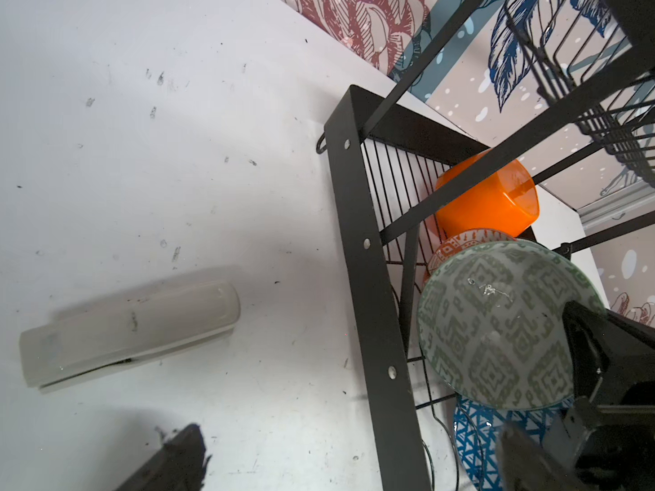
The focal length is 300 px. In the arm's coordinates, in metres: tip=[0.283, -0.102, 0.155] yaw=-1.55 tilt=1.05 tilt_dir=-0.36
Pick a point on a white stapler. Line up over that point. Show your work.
White stapler: at (129, 326)
Going straight down, the gripper lands at: (228, 433)
Error right in the picture ≈ -0.068 m
Error up in the picture ≈ 0.047 m
Picture right, in the arm's axes = (cos(yaw), sin(yaw)) = (cos(-1.55), sin(-1.55)) = (0.021, -1.000)
Picture up, in the arm's axes = (-sin(yaw), cos(yaw)) = (1.000, 0.021)
Move = error right · picture right + error up · picture up = -0.068 · (0.021, -1.000) + 0.047 · (1.000, 0.021) = (0.046, 0.069) m
Target = tip + move = (0.283, -0.102) + (0.046, 0.069) = (0.329, -0.033) m
Length of the move = √(0.046² + 0.069²) = 0.083 m
Lined up before the move (within 0.02 m)? 0.083 ≥ 0.02, so no
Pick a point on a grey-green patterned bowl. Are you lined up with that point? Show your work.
Grey-green patterned bowl: at (493, 326)
Going straight down, the gripper lands at: (228, 433)
Error right in the picture ≈ 0.182 m
Error up in the picture ≈ 0.073 m
Picture right, in the arm's axes = (cos(yaw), sin(yaw)) = (cos(-1.55), sin(-1.55)) = (0.021, -1.000)
Picture up, in the arm's axes = (-sin(yaw), cos(yaw)) = (1.000, 0.021)
Move = error right · picture right + error up · picture up = 0.182 · (0.021, -1.000) + 0.073 · (1.000, 0.021) = (0.077, -0.180) m
Target = tip + move = (0.283, -0.102) + (0.077, -0.180) = (0.360, -0.282) m
Length of the move = √(0.077² + (-0.180)²) = 0.196 m
Lined up (within 0.02 m)? 0.196 ≥ 0.02, so no
